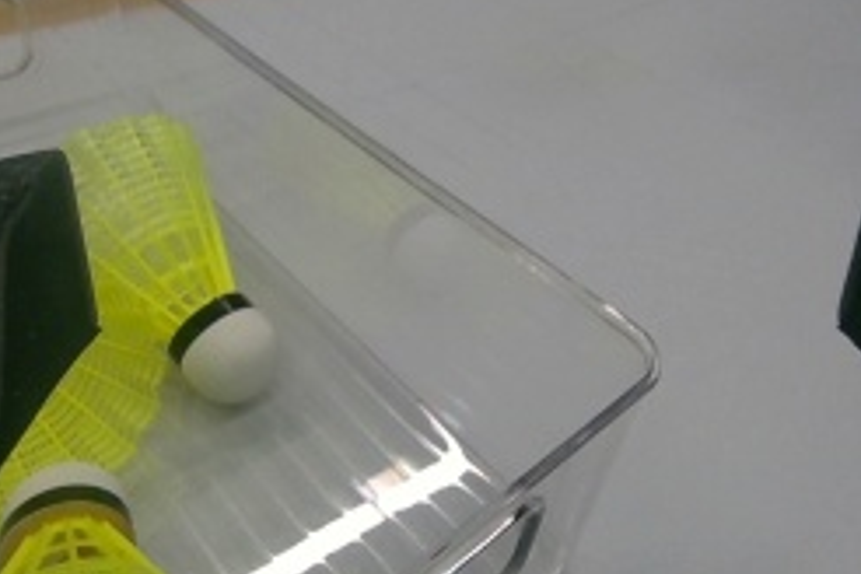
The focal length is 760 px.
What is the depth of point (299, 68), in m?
0.39
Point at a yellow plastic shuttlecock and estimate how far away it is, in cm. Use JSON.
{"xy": [148, 218], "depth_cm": 21.3}
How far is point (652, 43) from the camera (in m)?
0.46
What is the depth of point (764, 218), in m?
0.32
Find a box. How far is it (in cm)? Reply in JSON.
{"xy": [362, 509], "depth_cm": 19.8}
